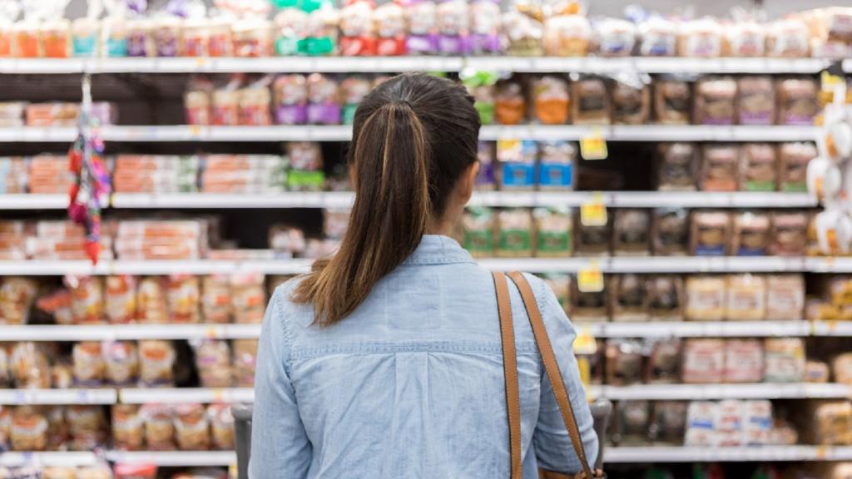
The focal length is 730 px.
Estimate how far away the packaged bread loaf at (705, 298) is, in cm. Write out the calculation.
Edges: (705, 275), (705, 320)
True size ≈ 20.9 cm
Size in the image = 320 - 275 = 45 px
Depth = focal length × true size / size in the image = 730 × 20.9 / 45 = 339.0 cm
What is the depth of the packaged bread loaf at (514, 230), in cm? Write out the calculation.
Edges: (514, 208), (514, 257)
True size ≈ 22.5 cm
Size in the image = 257 - 208 = 49 px
Depth = focal length × true size / size in the image = 730 × 22.5 / 49 = 335.2 cm
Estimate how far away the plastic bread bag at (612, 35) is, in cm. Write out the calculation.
Edges: (594, 36), (636, 36)
True size ≈ 18.7 cm
Size in the image = 636 - 594 = 42 px
Depth = focal length × true size / size in the image = 730 × 18.7 / 42 = 325.0 cm
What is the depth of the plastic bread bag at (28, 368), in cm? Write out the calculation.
Edges: (30, 342), (30, 388)
True size ≈ 21.7 cm
Size in the image = 388 - 342 = 46 px
Depth = focal length × true size / size in the image = 730 × 21.7 / 46 = 344.4 cm
